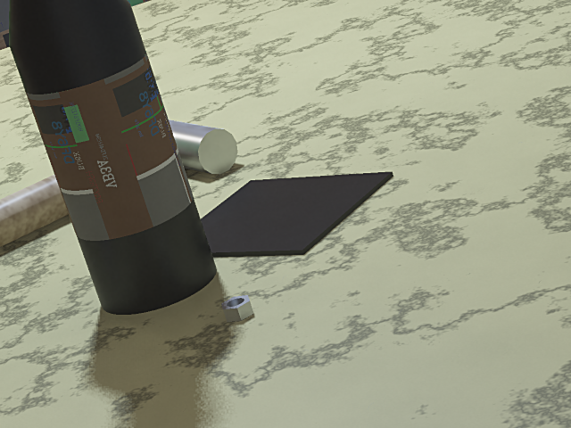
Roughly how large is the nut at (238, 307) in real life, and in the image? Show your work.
Physical span ~ 1.3 cm
Edges: (224, 313), (250, 304)
Span in pixels = sqrt((250 - 224)**2 + (313 - 304)**2) = 28 px
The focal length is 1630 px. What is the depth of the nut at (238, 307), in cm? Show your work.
Distance from the camera = focal length * physical span / span in pixels = 1630 * 1.3 / 28 = 75.7 cm
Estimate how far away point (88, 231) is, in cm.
77.6
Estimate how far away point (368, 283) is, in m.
0.74
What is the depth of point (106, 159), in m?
0.76
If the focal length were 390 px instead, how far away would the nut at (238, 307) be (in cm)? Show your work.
Distance from the camera = focal length * physical span / span in pixels = 390 * 1.3 / 28 = 18.1 cm
